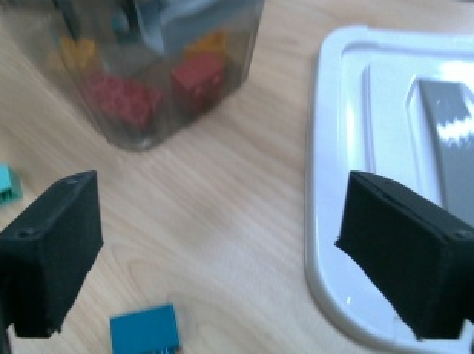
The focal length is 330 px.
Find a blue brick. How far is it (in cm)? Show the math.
Location: (143, 333)
Edge pixels: (111, 328), (178, 328)
Apparent size = 178 - 111 = 67 px
Real size ≈ 3.3 cm
Distance = focal length × real size / apparent size = 330 × 3.3 / 67 = 16.3 cm
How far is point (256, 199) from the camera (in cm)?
20.9
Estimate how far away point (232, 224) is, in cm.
20.1
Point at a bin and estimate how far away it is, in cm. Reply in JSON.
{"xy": [138, 132], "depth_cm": 21.1}
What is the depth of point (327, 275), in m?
0.171
